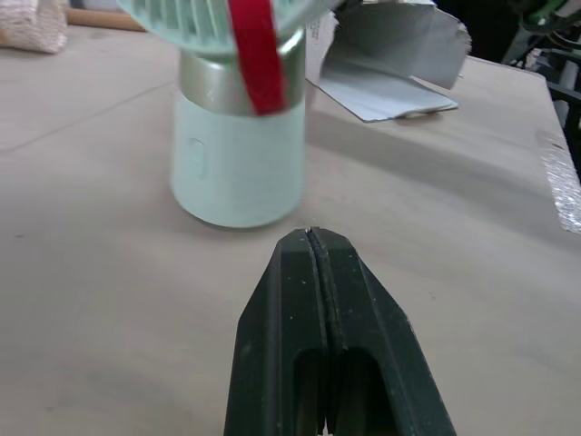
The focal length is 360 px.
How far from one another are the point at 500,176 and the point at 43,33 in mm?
435

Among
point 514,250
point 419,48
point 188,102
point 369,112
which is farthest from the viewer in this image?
point 419,48

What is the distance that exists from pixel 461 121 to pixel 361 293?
371 millimetres

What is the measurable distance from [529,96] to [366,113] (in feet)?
0.935

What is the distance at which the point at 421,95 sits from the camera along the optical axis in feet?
1.344

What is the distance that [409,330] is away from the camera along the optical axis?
0.063 m

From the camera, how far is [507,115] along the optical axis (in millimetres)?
410

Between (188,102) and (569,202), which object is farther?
(569,202)

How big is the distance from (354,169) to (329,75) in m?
0.189

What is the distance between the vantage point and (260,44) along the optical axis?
129mm

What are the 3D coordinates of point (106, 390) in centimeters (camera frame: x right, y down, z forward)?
(-6.9, 6.5, 13.0)

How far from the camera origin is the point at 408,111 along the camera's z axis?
14.55 inches

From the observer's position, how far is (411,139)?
329mm

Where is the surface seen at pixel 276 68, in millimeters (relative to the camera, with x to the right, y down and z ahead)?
(-6, -59, 143)

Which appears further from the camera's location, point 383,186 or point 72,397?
point 383,186

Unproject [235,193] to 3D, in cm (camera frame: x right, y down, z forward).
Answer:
(-2.9, -1.2, 18.8)

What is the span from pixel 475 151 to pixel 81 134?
13.03 inches

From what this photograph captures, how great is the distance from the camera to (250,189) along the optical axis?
188 mm

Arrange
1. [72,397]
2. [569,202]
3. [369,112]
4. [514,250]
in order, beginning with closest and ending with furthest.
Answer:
[72,397] < [514,250] < [569,202] < [369,112]

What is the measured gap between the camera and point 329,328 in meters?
0.060

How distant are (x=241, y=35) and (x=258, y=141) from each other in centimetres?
5.7

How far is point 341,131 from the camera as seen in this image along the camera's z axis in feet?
1.042

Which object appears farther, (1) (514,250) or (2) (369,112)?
(2) (369,112)
